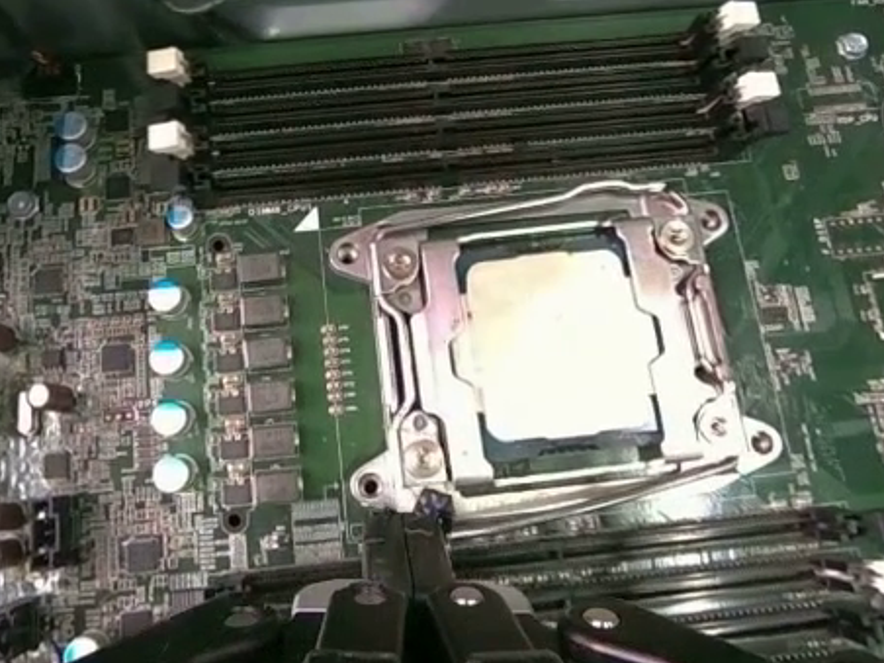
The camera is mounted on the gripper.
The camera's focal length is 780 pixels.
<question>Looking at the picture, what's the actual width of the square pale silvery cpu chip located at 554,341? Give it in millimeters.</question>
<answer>about 50 millimeters</answer>
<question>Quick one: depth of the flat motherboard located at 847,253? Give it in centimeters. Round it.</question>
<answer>about 20 centimeters</answer>
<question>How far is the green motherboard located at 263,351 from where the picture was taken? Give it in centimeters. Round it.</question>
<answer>about 19 centimeters</answer>
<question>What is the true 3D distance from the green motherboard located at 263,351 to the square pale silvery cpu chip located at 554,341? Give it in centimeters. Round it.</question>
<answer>about 7 centimeters</answer>
